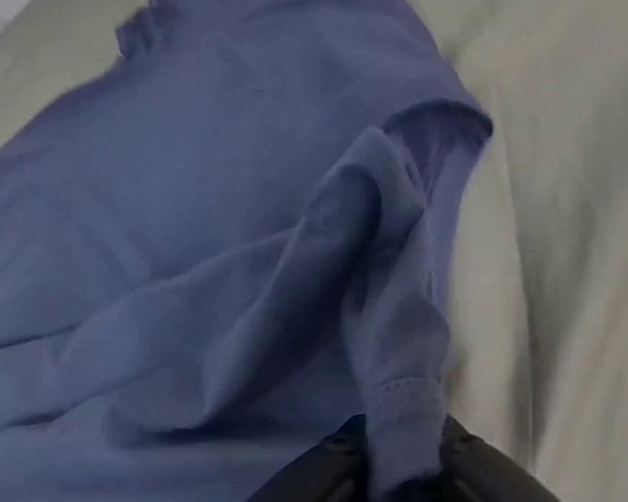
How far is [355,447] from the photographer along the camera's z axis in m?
0.085

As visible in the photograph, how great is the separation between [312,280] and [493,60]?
0.471ft

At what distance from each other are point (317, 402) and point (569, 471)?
9.3cm

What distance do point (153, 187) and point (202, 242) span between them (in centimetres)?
5.9

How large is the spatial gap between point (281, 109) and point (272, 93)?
16 millimetres

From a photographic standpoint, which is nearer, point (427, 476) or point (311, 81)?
point (427, 476)

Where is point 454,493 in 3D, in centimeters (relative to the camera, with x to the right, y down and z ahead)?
(2.5, 4.8, 6.7)

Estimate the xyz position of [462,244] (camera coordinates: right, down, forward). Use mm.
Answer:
(56, -3, 147)

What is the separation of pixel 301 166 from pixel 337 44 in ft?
0.283

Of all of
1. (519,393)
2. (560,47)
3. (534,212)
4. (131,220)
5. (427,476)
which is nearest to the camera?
(427,476)

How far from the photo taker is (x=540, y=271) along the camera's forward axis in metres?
0.130

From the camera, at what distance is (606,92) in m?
0.145

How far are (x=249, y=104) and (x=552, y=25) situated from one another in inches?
6.92

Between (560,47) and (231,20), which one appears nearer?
(560,47)

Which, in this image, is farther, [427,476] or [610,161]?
[610,161]

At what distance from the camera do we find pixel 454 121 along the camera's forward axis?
6.62 inches

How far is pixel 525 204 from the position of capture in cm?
14.2

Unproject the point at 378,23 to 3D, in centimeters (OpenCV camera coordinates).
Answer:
(3.2, -13.4, 21.2)

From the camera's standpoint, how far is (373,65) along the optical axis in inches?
7.74

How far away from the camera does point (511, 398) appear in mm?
120

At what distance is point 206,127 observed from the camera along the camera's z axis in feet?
0.745

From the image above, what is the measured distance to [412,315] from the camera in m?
0.112

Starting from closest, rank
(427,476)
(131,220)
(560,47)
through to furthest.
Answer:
(427,476) < (560,47) < (131,220)
